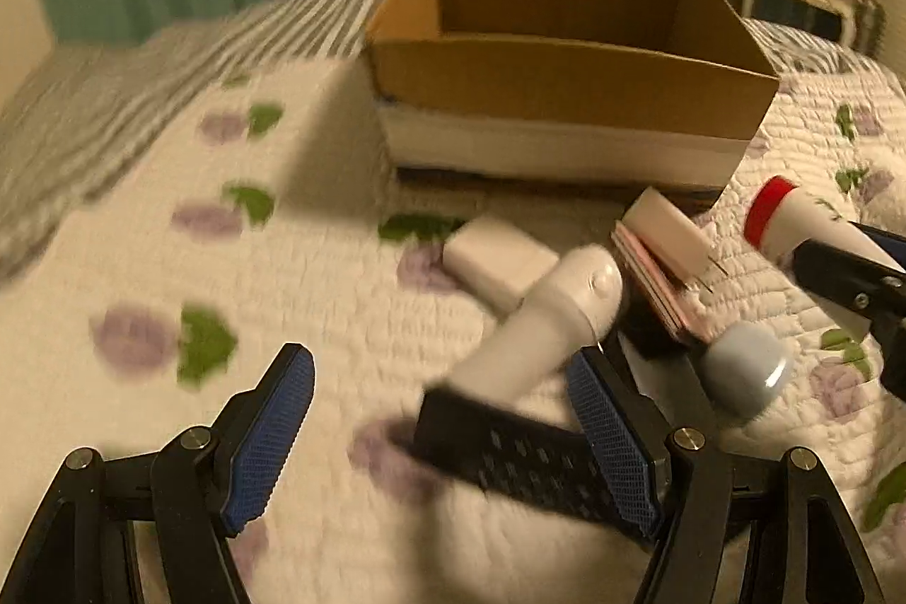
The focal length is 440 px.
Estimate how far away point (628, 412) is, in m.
0.08
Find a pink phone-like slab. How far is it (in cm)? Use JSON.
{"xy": [661, 279], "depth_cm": 17.8}
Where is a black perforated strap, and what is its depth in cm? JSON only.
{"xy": [513, 455], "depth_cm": 14.6}
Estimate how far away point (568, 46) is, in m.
0.18
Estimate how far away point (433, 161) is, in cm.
24.9
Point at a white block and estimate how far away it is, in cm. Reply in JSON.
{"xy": [498, 257], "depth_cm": 22.6}
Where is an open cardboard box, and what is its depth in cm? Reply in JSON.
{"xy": [569, 88], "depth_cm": 19.2}
